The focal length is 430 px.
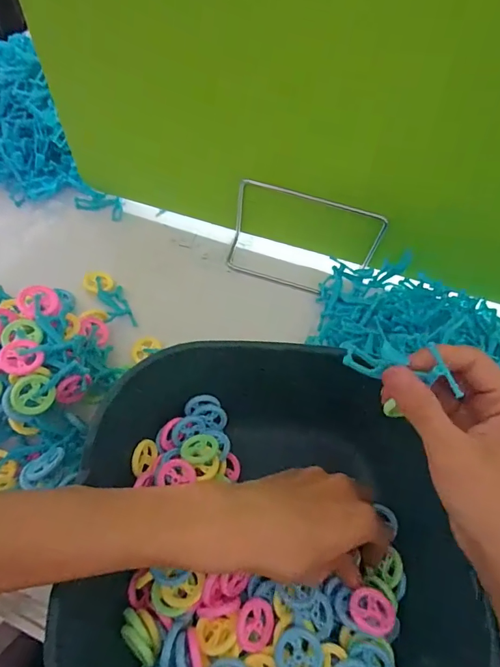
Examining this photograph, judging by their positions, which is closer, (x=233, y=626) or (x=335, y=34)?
(x=233, y=626)

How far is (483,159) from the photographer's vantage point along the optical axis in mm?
454

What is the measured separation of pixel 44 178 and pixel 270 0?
30.5 centimetres

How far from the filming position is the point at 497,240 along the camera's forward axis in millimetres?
461

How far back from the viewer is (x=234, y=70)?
0.436 m

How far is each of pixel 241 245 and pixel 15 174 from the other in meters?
0.268

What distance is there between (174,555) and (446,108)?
1.621ft

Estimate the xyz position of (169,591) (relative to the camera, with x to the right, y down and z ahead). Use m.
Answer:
(-0.053, 0.170, 0.284)

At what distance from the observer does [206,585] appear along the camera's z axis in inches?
11.20

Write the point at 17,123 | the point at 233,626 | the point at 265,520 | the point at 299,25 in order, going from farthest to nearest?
the point at 17,123, the point at 299,25, the point at 233,626, the point at 265,520

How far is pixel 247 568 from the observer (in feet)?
0.780

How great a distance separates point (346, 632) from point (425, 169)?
1.477 ft

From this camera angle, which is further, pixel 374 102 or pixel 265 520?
pixel 374 102

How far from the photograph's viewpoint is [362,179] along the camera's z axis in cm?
50.2

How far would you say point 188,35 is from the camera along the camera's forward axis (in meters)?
0.401

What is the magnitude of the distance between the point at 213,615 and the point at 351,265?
32.5 cm

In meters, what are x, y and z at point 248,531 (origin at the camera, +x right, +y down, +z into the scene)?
(-0.001, 0.111, 0.242)

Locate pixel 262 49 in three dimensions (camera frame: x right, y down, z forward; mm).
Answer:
(12, -291, 442)

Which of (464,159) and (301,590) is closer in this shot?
(301,590)

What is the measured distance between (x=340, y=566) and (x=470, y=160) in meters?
0.420

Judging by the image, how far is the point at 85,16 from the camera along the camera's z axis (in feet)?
1.149

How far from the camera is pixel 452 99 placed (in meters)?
0.455

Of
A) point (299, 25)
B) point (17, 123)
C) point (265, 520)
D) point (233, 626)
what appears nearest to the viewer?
point (265, 520)
